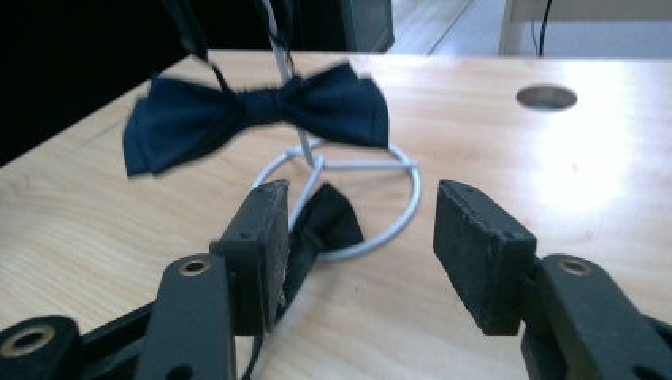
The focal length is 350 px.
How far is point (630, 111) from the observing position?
0.919 feet

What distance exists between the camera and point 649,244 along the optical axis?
0.635 ft

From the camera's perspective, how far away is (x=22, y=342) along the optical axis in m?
0.053

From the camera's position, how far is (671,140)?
0.817 feet

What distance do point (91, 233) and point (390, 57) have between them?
1.227ft

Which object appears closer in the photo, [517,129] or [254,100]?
[254,100]

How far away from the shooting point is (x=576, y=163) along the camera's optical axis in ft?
0.814

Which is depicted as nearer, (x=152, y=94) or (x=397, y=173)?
(x=152, y=94)

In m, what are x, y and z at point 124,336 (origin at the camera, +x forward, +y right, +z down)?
(0.065, -0.040, 0.028)

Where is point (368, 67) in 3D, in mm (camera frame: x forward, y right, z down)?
(426, 41, -152)

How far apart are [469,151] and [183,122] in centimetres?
22.0

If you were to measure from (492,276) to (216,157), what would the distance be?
31.0cm

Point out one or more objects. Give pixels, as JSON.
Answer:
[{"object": "hanging tie", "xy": [254, 111]}]

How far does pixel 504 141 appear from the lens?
0.279 metres

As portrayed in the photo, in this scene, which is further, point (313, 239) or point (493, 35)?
point (493, 35)

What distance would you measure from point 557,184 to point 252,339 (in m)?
0.223

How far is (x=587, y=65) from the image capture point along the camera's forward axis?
342 millimetres

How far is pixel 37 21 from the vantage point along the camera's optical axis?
0.800 m
